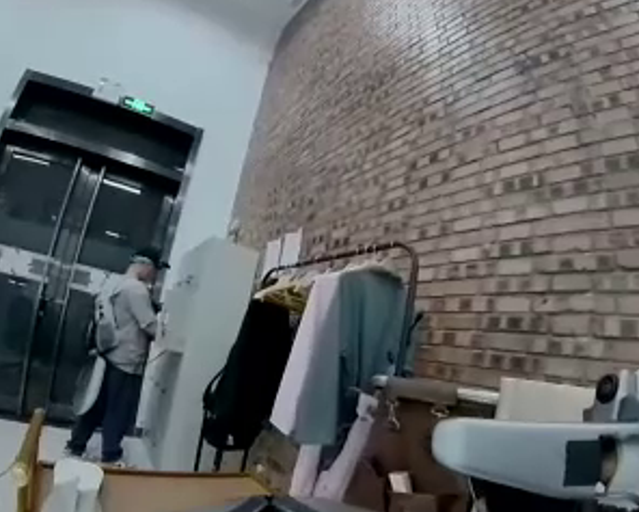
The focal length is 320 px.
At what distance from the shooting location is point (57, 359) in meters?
2.309

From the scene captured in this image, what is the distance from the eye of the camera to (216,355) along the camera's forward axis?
2205 millimetres

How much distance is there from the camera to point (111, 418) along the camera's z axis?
170.4 centimetres

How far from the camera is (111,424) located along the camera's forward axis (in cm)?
169.4

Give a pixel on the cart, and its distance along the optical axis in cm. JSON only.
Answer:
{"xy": [152, 491], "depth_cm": 58.0}

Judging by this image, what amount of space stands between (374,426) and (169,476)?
58.5 centimetres

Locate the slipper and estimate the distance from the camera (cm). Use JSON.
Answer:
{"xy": [74, 491], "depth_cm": 40.2}

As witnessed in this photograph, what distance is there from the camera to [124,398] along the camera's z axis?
1.768 meters

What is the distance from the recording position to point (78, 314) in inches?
99.46

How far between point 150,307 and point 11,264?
67.04 inches

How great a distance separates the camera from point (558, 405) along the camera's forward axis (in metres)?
0.395

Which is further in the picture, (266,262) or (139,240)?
(139,240)

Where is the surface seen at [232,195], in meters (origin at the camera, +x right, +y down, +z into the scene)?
(-0.946, -0.693, 3.605)

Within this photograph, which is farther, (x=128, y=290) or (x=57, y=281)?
(x=57, y=281)

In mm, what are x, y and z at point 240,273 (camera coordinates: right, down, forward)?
(-594, 119, 2446)

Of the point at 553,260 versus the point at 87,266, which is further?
the point at 87,266

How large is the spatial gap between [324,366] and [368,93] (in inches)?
72.03

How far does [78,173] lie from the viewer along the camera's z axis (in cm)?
276.4

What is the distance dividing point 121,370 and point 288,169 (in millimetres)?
1965
